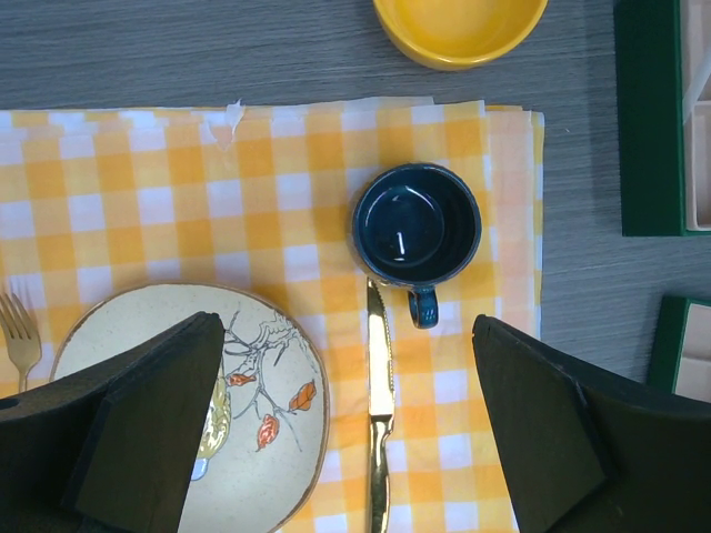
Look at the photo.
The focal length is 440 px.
How far in the gripper's pointing direction does the fork lie beyond the fingertips (cm)? Round it. Leave out the unit. Answer: 9
In the approach direction, what's the distance between the fingertips and the box at [680, 366] (cm)? Round it. Leave out the unit. Answer: 7
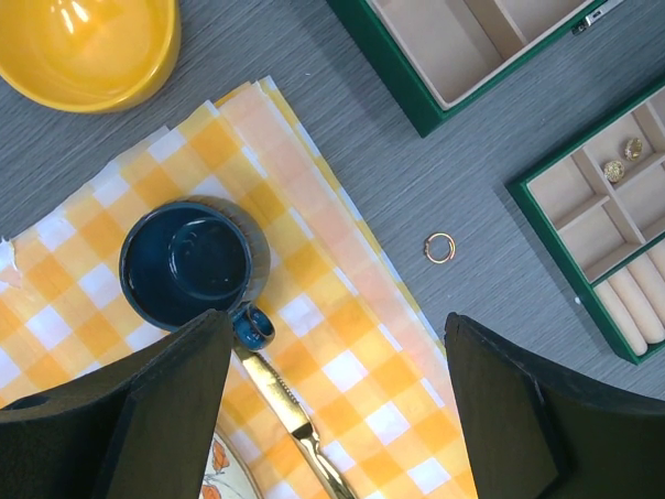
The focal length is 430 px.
How far in the gripper's pointing direction does the dark blue cup lie beyond the fingertips (cm)? Round it. Leave out the unit. Answer: 12
In the approach direction, what's the distance between the fingertips and the yellow bowl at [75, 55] (cm)? Round it. Leave out the unit. Answer: 20
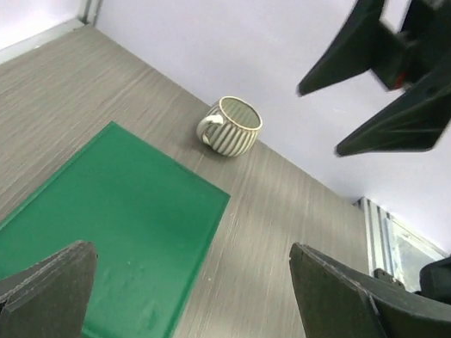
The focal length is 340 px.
How far in the gripper's pointing direction does the white ribbed holder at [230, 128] lie beyond the fingertips (cm)? Round it. Leave out the unit. Answer: 38
In the approach direction, what's the distance between the fingertips and the box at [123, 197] (cm)? Round it. Leave out the unit. Answer: 15
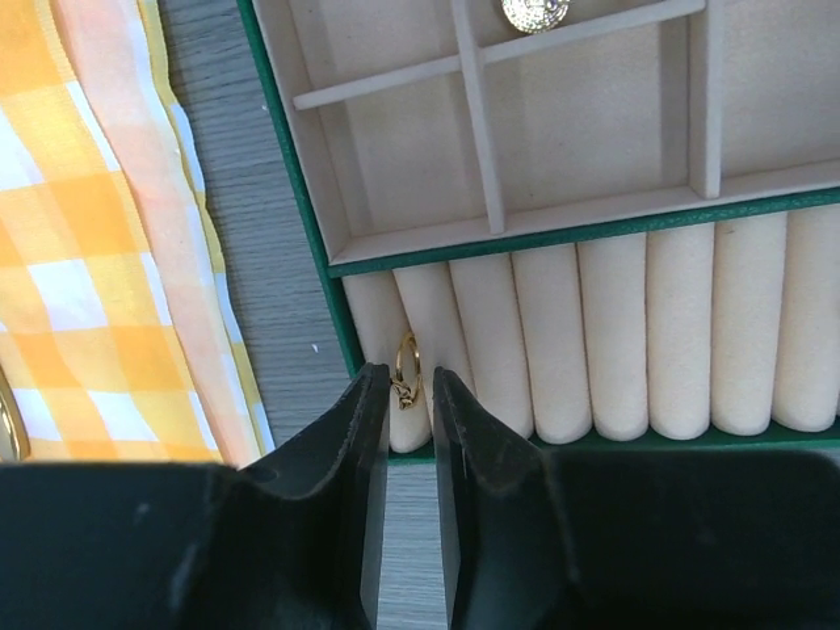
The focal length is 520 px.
How far in the gripper's pointing direction does the box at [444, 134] lie beyond the fingertips (cm)? Round it. Leave out the unit. Answer: 5
